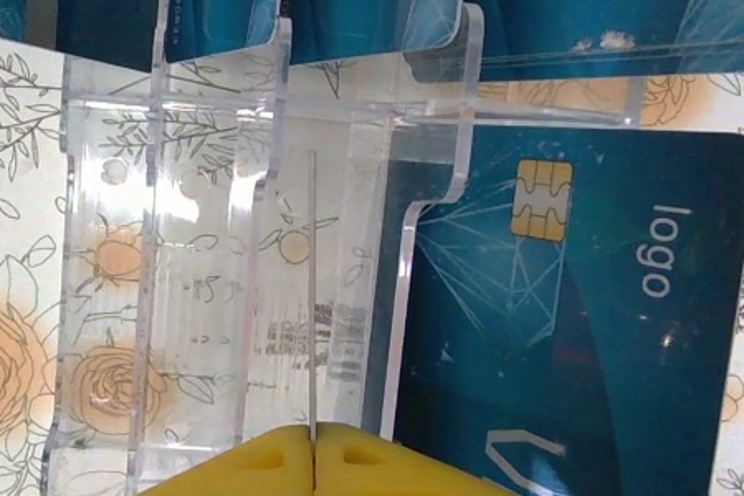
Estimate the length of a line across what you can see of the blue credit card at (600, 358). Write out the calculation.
Real span ≈ 4.7 cm
Edges: (408, 329), (725, 377)
Span in pixels = √((725 − 408)² + (377 − 329)²) = 321 px
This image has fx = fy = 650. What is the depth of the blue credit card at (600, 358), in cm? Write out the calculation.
Distance = focal length × real span ÷ span in pixels = 650 × 4.7 ÷ 321 = 9.5 cm
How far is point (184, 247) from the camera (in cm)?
18.1
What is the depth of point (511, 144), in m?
0.095
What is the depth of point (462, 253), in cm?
10.2
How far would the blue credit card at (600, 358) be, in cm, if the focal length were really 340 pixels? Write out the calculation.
Distance = focal length × real span ÷ span in pixels = 340 × 4.7 ÷ 321 = 5.0 cm
